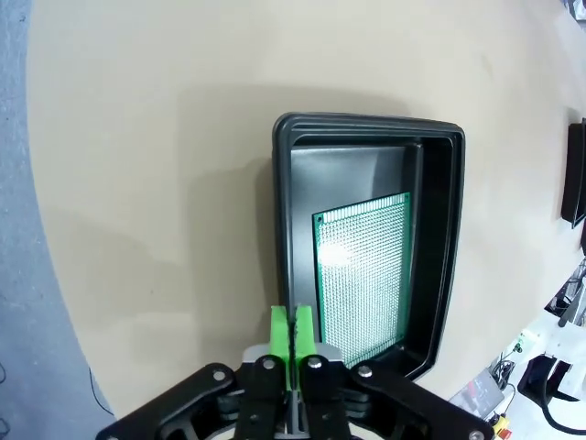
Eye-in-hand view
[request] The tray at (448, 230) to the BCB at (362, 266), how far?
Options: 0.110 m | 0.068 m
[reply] 0.068 m
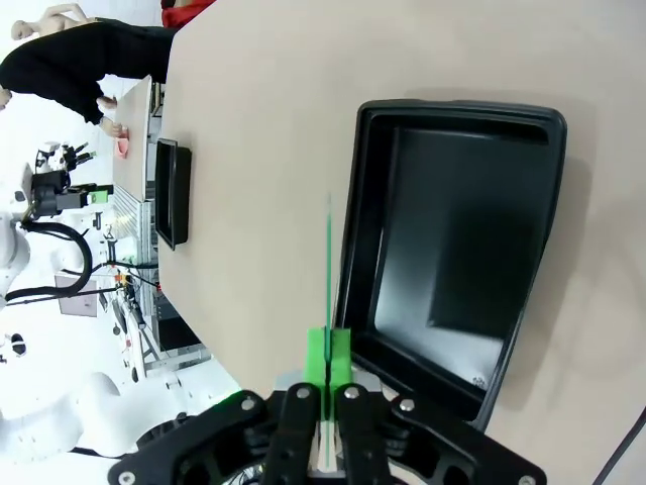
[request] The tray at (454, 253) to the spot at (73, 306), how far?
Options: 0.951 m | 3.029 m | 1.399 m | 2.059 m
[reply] 3.029 m
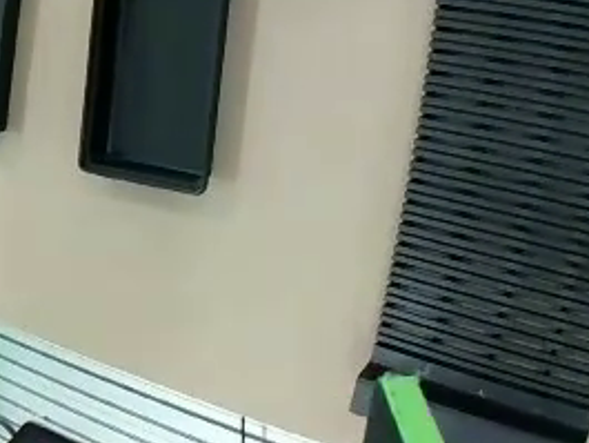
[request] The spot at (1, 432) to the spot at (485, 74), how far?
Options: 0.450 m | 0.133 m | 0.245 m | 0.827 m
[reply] 0.827 m
